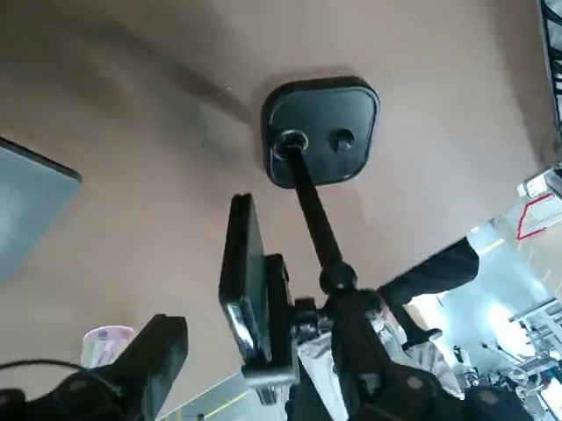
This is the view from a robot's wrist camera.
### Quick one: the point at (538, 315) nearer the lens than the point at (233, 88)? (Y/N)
N

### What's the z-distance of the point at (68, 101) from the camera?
about 28.8 centimetres

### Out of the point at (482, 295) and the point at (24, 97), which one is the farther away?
the point at (482, 295)

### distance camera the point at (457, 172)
about 48.5 centimetres

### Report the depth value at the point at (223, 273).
about 15.6 centimetres

